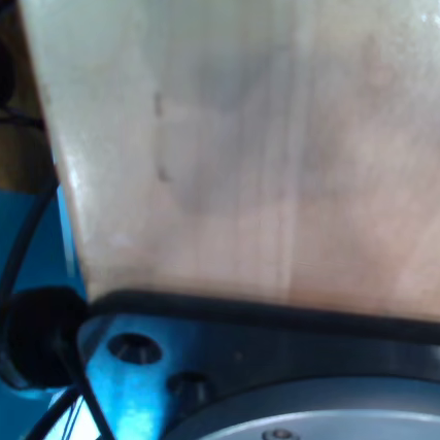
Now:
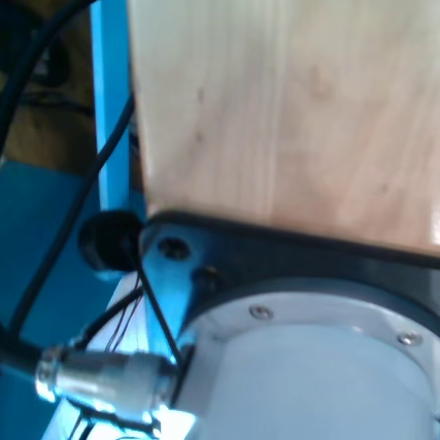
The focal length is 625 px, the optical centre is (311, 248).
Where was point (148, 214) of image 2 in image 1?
[90, 298]
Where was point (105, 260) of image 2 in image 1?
[26, 375]
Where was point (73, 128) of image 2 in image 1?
[29, 144]
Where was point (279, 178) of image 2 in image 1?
[302, 234]
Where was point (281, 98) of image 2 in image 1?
[307, 100]
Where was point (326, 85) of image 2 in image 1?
[389, 71]
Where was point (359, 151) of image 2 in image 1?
out of view
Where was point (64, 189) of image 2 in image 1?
[24, 211]
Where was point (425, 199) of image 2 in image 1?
out of view
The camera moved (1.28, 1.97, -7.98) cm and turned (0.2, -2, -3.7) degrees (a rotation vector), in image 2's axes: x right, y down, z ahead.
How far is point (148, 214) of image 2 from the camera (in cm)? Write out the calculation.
In image 1: (90, 298)
Lens distortion: small
Without the rotation = (90, 298) rotated by (-0.2, 2, 3.7) degrees = (111, 286)
Disparity in y = 286 - 214 = 72 px
Pixels from centre = 286 - 248 = 38 px
Depth = (focal length * move down - pixels from centre * move ahead) / disparity = (625 * 1.97 - 38 * (-7.98)) / 72 = (1231.25 - (-303.24)) / 72 = 1534.49 / 72 = 21.3 cm
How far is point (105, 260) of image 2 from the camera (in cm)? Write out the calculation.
In image 1: (26, 375)
Lens distortion: small
Without the rotation = (26, 375) rotated by (-0.2, 2, 3.7) degrees = (44, 358)
Disparity in y = 358 - 260 = 98 px
Pixels from centre = 358 - 248 = 110 px
Depth = (focal length * move down - pixels from centre * move ahead) / disparity = (625 * 1.97 - 110 * (-7.98)) / 98 = (1231.25 - (-877.8)) / 98 = 2109.05 / 98 = 21.5 cm
